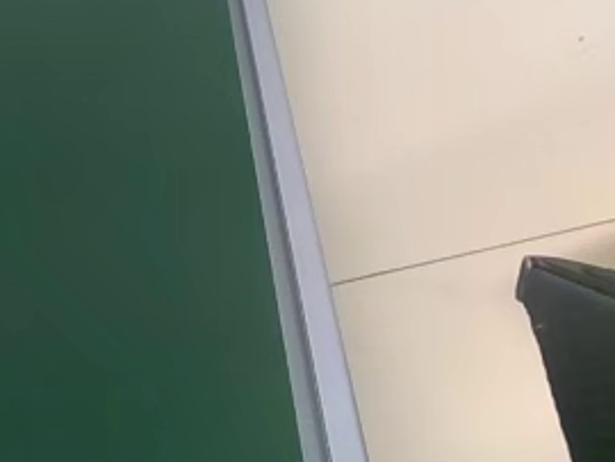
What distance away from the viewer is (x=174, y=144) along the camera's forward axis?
0.198m

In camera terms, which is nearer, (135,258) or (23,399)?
(23,399)

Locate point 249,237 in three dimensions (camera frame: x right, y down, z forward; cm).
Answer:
(-1.2, 0.1, 17.9)

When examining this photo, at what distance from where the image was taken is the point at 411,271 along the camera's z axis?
27.2 centimetres

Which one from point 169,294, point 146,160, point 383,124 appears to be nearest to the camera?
point 169,294

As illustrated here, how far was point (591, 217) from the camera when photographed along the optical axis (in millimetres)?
291

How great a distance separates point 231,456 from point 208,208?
5.8 cm

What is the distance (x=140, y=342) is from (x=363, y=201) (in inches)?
5.71

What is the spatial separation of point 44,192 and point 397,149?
0.153 m

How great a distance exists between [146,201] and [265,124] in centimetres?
3.5

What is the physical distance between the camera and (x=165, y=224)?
0.594ft

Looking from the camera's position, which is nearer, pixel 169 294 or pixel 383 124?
pixel 169 294

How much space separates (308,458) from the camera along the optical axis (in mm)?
146

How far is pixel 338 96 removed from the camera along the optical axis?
0.331 metres

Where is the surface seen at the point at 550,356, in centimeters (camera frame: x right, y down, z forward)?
(2.5, 1.3, 10.1)

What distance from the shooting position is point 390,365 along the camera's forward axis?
24.7 centimetres

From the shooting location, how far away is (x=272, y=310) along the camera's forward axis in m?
0.167

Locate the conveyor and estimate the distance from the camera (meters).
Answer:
[94, 342], 0.159 meters
